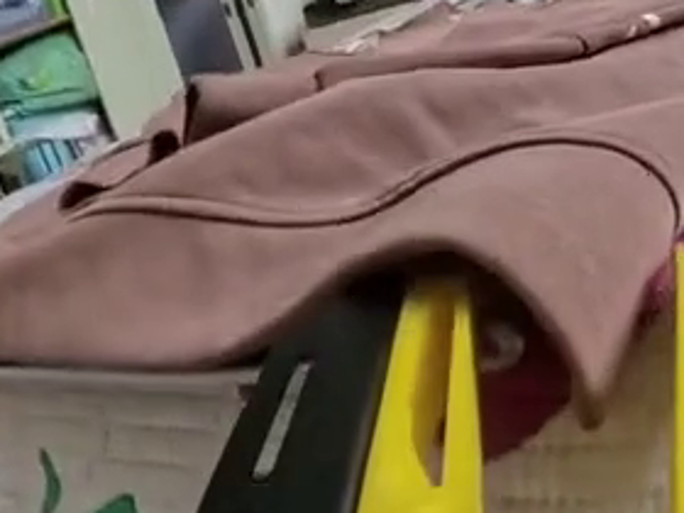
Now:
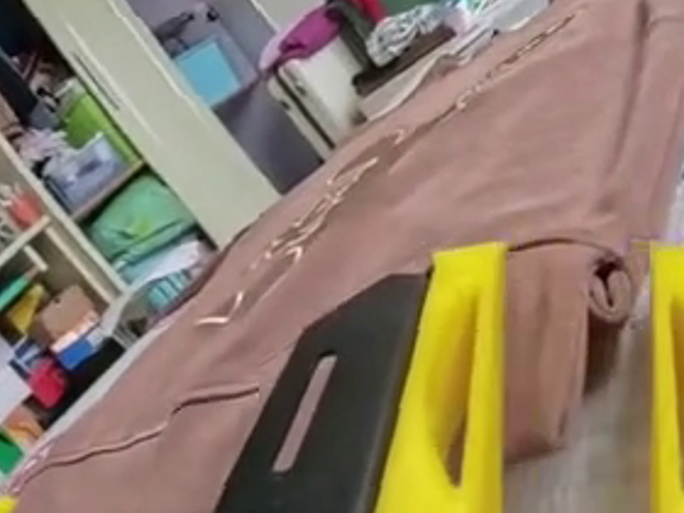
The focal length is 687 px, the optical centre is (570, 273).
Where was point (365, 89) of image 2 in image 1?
[315, 20]
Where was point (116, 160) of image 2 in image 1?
[41, 5]
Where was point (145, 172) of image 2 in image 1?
[66, 28]
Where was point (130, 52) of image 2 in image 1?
out of view
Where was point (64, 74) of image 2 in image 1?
out of view
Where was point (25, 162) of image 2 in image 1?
out of view
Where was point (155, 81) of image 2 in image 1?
out of view
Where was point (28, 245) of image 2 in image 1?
out of view
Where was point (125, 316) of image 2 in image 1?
out of view
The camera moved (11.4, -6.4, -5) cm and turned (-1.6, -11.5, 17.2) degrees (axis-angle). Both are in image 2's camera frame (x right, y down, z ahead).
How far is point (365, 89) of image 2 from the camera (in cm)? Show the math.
Match in image 1: (315, 20)
Lens distortion: too large to triangulate
Estimated depth ~ 365.6 cm
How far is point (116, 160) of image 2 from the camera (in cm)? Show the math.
Match in image 1: (41, 5)
Lens distortion: too large to triangulate
Estimated depth ~ 381.5 cm
